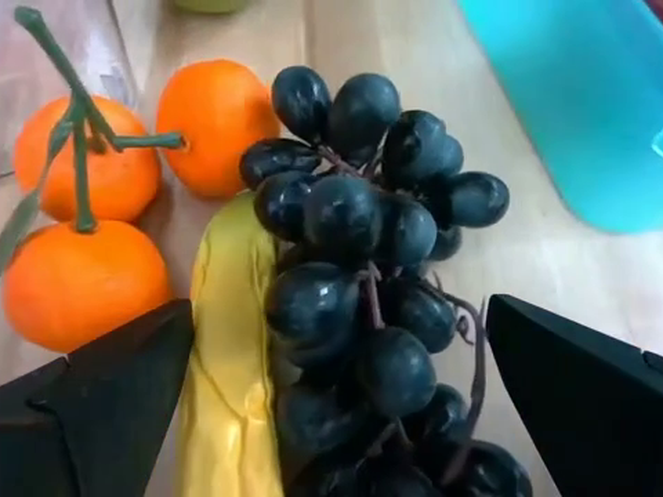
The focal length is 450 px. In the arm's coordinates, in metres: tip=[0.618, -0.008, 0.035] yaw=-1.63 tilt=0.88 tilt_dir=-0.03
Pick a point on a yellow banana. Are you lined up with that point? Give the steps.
Yellow banana: pixel (231, 344)
Going straight down, the gripper lands at: (352, 322)
Error right in the picture ~ -0.029 m
Error up in the picture ~ -0.008 m
Picture right, in the arm's axes = (cos(yaw), sin(yaw)) = (cos(-1.63), sin(-1.63)) = (-0.059, -0.998)
Picture up, in the arm's axes = (-sin(yaw), cos(yaw)) = (0.998, -0.059)
Move = error right * picture right + error up * picture up = -0.029 * (-0.059, -0.998) + (-0.008) * (0.998, -0.059) = (-0.006, 0.029) m
New position = tip + move = (0.618, -0.008) + (-0.006, 0.029) = (0.612, 0.021) m
Length of the move = sqrt((-0.006)**2 + 0.029**2) = 0.030 m
Lined up (within 0.02 m)? 0.030 >= 0.02, so no
